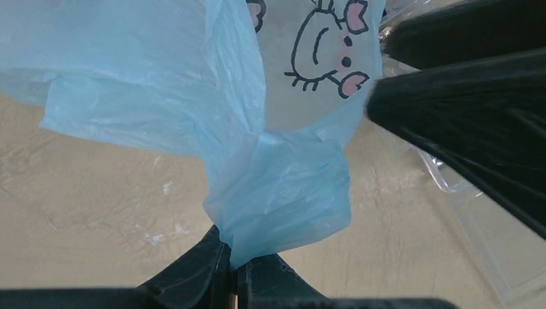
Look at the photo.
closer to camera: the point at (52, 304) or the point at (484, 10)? the point at (52, 304)
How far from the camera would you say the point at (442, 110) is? roughly 10 cm
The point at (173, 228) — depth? roughly 32 cm
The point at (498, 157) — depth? roughly 10 cm
